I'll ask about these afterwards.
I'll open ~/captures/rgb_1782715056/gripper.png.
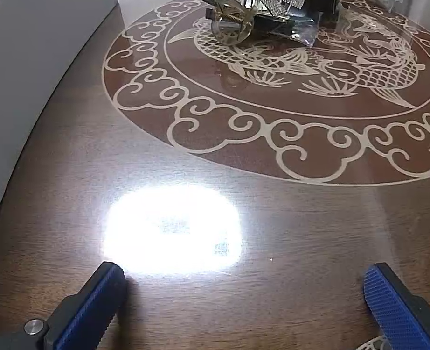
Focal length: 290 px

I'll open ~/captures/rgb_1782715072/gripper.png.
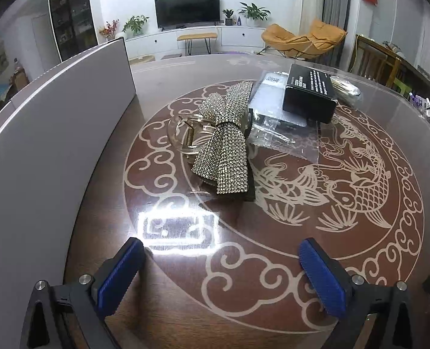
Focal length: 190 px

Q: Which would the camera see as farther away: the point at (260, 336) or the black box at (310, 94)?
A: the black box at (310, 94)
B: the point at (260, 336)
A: A
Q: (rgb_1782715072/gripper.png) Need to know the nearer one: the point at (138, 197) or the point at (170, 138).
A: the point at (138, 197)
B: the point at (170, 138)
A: A
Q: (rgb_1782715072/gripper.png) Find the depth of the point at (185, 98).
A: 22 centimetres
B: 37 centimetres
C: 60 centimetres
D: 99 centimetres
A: A
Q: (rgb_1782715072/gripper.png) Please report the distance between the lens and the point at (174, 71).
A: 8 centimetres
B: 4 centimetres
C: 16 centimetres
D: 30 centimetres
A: D
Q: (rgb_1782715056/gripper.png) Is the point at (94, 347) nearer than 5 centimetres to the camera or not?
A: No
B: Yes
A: A
